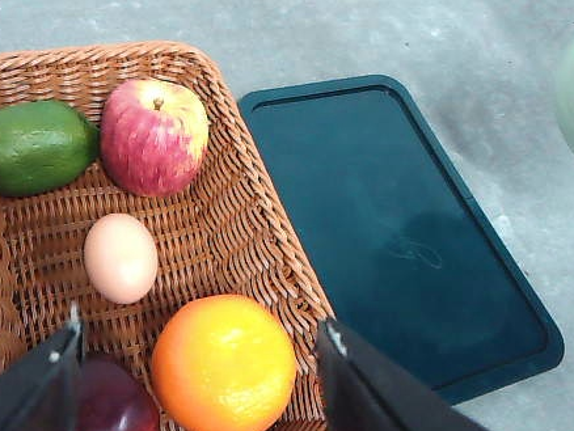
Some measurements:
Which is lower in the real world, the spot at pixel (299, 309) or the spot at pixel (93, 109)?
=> the spot at pixel (93, 109)
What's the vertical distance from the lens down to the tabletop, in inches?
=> 14.3 in
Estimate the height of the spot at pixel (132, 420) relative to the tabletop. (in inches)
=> 2.6 in
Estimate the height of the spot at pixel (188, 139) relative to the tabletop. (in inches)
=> 2.9 in
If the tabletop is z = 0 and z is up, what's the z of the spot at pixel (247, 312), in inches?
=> 2.7 in
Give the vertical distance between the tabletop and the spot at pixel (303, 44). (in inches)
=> 0.0 in
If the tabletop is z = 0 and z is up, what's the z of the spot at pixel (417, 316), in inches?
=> 0.0 in
